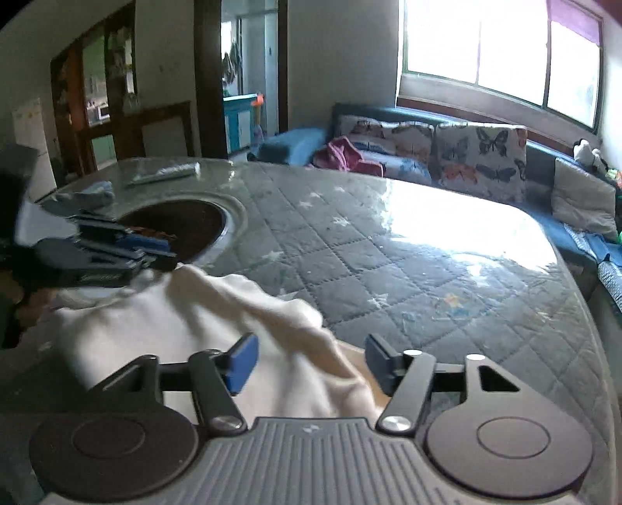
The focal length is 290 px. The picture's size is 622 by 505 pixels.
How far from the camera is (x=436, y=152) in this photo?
1.541 m

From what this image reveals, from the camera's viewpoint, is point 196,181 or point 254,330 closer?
point 254,330

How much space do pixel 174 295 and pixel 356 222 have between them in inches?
10.11

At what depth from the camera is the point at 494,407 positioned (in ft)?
0.177

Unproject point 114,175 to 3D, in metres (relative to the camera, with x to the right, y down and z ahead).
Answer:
(-0.568, -0.269, 0.649)

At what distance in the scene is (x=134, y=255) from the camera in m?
0.217

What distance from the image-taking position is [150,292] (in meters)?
0.240

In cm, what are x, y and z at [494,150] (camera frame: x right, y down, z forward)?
(110.6, -72.0, 138.2)

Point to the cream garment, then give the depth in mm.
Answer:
(218, 310), 225 mm

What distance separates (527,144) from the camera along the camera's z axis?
4.448 feet

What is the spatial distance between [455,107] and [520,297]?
84.05 inches

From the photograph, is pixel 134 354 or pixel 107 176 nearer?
pixel 134 354

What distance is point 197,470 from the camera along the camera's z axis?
4.2 cm

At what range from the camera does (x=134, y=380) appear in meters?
0.072

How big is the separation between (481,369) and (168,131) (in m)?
2.891

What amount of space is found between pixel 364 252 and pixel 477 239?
0.183 metres

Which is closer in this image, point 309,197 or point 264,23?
point 309,197

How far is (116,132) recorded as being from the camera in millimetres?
2154
